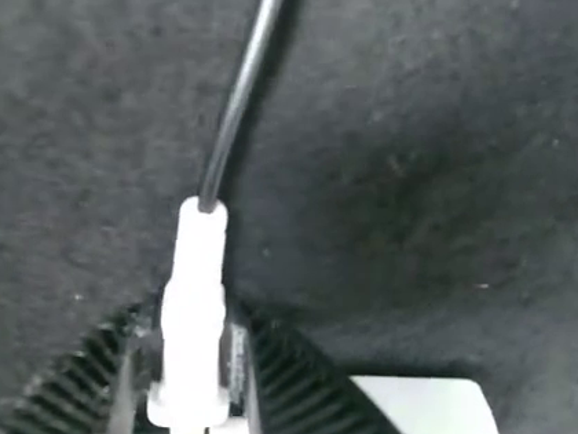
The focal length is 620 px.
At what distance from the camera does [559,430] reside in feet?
0.49

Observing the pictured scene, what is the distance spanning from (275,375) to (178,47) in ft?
0.18

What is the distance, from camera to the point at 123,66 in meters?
0.09

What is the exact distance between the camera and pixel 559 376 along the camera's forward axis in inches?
5.45

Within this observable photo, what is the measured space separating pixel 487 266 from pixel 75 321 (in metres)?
0.08

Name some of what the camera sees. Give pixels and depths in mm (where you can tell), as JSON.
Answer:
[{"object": "black cloth", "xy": [508, 117], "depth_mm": 103}, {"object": "thin black cord", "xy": [252, 73]}]

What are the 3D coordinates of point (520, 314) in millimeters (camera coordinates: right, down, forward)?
(45, 19, 127)

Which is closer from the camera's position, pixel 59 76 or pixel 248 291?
pixel 59 76

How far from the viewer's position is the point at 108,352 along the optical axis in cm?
10.7

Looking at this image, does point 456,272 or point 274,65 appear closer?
point 274,65

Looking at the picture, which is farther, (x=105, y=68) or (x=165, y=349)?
(x=165, y=349)

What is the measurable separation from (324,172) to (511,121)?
1.18 inches

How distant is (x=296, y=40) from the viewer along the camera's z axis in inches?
3.65

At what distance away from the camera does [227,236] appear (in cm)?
11.1

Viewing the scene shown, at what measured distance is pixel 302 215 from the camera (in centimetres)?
11.0

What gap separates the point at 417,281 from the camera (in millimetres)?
121

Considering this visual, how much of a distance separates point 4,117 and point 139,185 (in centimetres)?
2.4

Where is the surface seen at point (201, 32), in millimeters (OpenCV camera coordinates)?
(-13, -27, 91)
